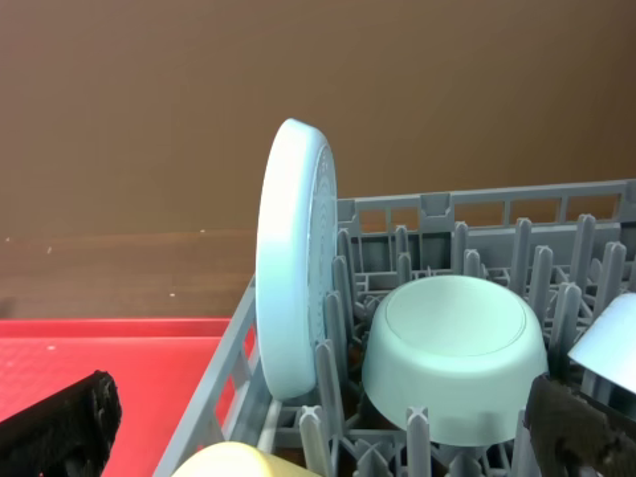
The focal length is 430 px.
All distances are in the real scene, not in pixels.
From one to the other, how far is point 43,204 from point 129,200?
6.29 inches

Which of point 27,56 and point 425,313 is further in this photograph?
point 27,56

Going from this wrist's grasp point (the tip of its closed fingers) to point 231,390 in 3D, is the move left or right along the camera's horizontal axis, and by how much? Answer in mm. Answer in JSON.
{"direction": "left", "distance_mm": 57}

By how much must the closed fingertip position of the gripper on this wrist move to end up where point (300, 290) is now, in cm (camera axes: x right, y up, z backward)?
(-0.9, 1.0, -11.0)

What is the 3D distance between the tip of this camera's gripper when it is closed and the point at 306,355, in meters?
0.126

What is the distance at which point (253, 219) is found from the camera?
0.663m

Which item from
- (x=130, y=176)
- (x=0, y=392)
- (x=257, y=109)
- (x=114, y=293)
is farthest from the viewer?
(x=130, y=176)

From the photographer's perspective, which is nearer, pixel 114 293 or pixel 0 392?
pixel 0 392

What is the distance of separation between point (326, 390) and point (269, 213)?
0.121 meters

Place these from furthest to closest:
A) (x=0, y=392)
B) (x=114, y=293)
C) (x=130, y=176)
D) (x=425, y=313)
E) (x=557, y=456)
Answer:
(x=130, y=176), (x=114, y=293), (x=0, y=392), (x=425, y=313), (x=557, y=456)

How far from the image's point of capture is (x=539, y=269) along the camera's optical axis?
0.335 m

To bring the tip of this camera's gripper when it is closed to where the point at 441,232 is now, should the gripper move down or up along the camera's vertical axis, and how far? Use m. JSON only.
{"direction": "up", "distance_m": 0.041}

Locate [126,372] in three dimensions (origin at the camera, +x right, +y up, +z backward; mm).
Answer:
(-174, -122, -392)

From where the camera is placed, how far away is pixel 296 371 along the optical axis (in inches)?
8.55

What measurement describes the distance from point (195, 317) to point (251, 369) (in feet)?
0.664

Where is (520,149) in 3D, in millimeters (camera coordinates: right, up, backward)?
(264, 117, -555)

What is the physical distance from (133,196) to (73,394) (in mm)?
656

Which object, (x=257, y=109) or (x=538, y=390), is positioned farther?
(x=257, y=109)

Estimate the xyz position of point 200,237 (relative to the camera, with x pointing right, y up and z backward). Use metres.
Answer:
(-0.178, 0.001, -0.656)

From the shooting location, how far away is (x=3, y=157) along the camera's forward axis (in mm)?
687

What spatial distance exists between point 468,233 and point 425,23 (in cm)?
26.8

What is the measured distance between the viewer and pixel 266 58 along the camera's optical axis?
0.557 metres

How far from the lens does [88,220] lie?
715 millimetres

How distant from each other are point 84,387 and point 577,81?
600 millimetres

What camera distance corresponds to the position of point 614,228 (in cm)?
40.4

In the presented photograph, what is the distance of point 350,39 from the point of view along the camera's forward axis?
0.530 meters

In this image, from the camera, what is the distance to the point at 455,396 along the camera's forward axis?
0.224 metres
